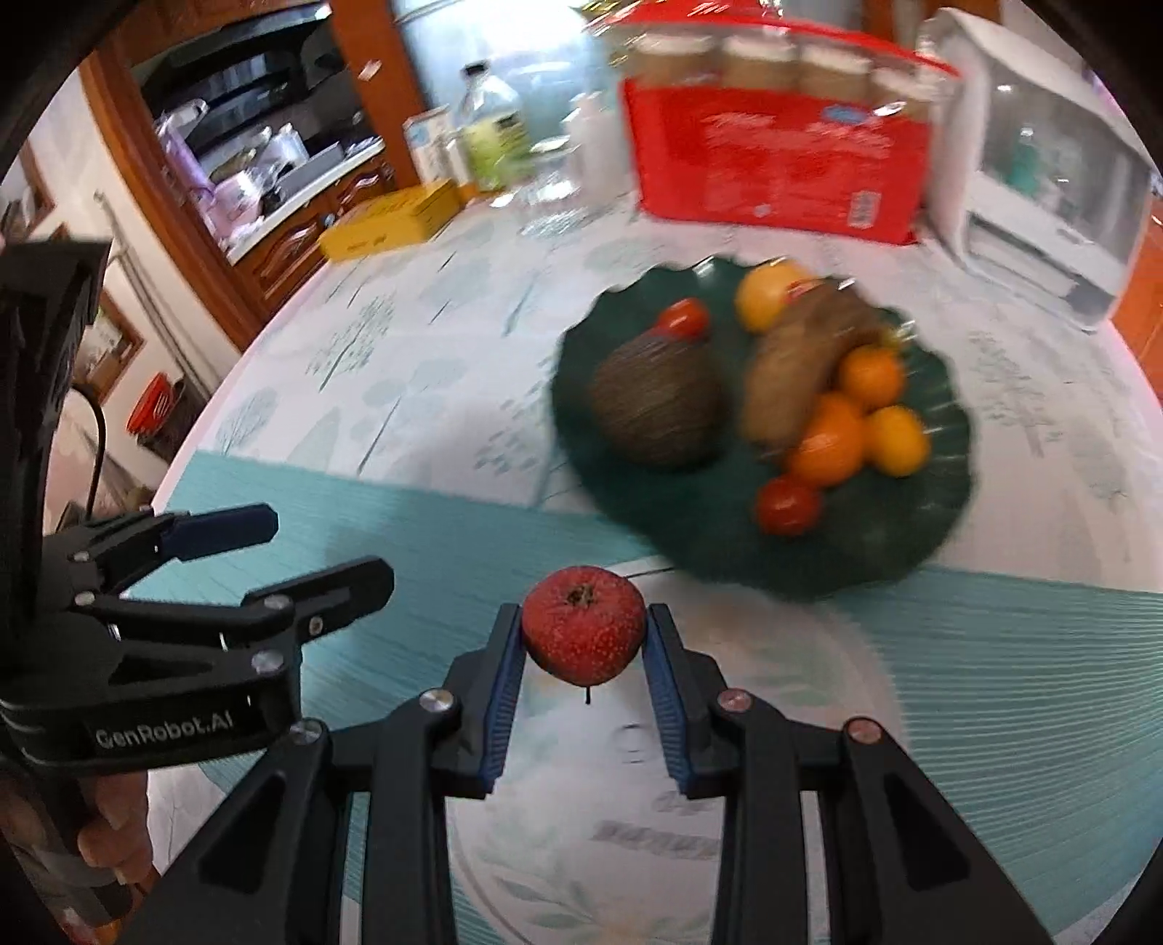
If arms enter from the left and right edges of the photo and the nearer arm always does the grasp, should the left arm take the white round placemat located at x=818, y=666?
no

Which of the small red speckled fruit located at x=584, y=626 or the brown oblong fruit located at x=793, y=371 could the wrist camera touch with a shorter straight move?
the small red speckled fruit

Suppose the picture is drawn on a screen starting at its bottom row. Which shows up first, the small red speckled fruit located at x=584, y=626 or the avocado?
the small red speckled fruit

